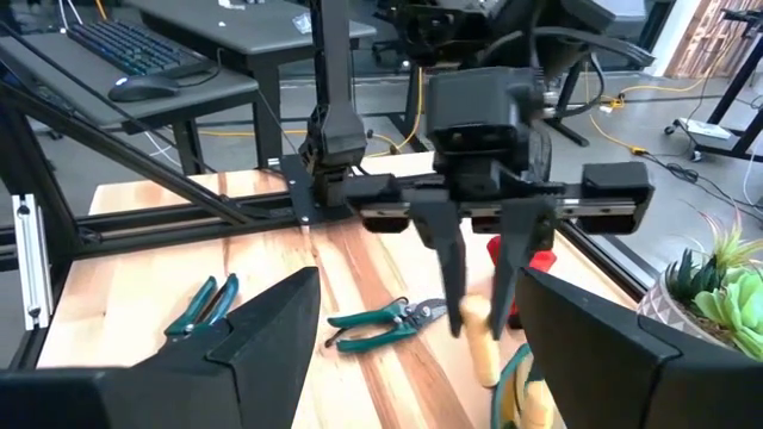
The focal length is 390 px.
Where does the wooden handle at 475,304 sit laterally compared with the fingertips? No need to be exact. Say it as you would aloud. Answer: right four centimetres
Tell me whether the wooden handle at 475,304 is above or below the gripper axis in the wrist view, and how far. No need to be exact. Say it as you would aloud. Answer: down six centimetres
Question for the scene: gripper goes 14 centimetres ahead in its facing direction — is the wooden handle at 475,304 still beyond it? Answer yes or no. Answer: no
